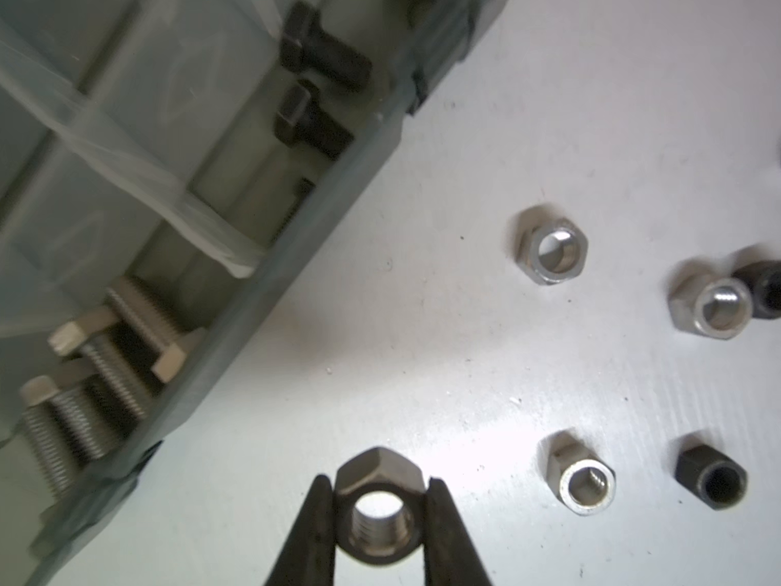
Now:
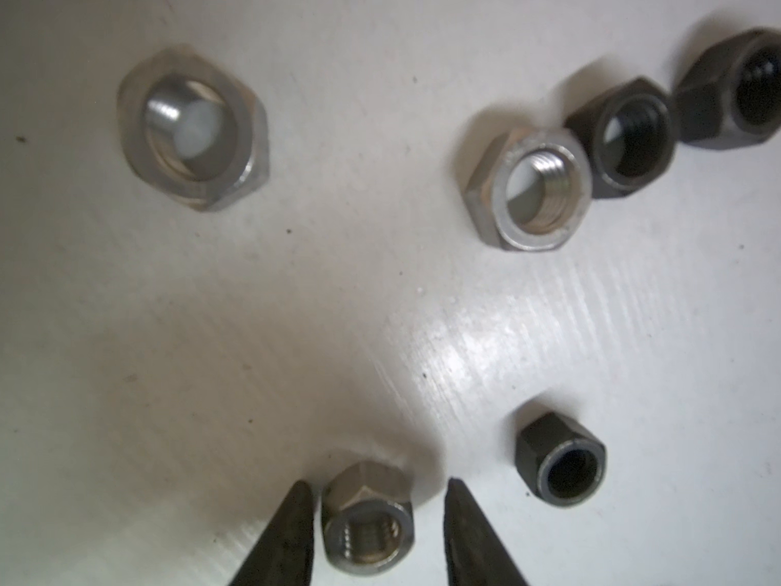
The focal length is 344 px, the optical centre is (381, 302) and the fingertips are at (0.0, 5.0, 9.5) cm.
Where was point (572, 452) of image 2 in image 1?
[721, 472]
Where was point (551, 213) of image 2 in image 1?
[724, 320]
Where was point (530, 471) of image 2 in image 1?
[691, 476]
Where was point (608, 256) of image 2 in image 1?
[755, 352]
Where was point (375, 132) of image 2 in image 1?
[626, 261]
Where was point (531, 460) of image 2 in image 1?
[694, 468]
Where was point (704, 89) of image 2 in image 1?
out of view
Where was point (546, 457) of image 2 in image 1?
[704, 468]
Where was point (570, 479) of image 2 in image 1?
[719, 490]
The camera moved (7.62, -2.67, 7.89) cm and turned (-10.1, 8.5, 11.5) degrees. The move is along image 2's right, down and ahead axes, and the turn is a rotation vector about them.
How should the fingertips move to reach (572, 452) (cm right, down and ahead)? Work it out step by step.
Same point in image 1: (721, 472)
Lens distortion: small
Corrected for the turn = (721, 472) rotated by (10.1, -8.5, -11.5) degrees = (636, 334)
Disparity in y = 334 - 452 = -118 px
Pixels from centre = 334 - 302 = 32 px
Depth = (focal length * move down - pixels from centre * move ahead) / disparity = (344 * (-2.67) - 32 * 7.89) / (-118) = (-918.48 - 252.48) / (-118) = -1170.96 / (-118) = 9.9 cm
Right of the camera: about 5.5 cm
Down from the camera: about 4.1 cm
From the fingertips = (right, down, depth) - fingertips = (5.5, 4.1, 9.9) - (0.0, 5.0, 9.5) = (5.5, -0.9, 0.4) cm
Between the fingers? no
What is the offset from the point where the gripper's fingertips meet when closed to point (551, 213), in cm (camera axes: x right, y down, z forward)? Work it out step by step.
Same point in image 1: (724, 320)
Lens distortion: small
Corrected for the turn = (724, 320) rotated by (10.1, -8.5, -11.5) degrees = (632, 204)
Disparity in x = 632 - 551 = 81 px
Pixels from centre = 632 - 381 = 251 px
Depth = (focal length * move right - pixels from centre * move ahead) / disparity = (344 * 7.62 - 251 * 7.89) / 81 = (2621.28 - 1980.39) / 81 = 640.89 / 81 = 7.9 cm
Right of the camera = (x - centre x) * depth / focal length = (551 - 381) * 7.9 / 344 = 3.9 cm
Down from the camera = (y - centre y) * depth / focal length = (213 - 302) * 7.9 / 344 = -2.0 cm
From the fingertips = (right, down, depth) - fingertips = (3.9, -2.0, 7.9) - (0.0, 5.0, 9.5) = (3.9, -7.0, -1.6) cm
Between the fingers? no
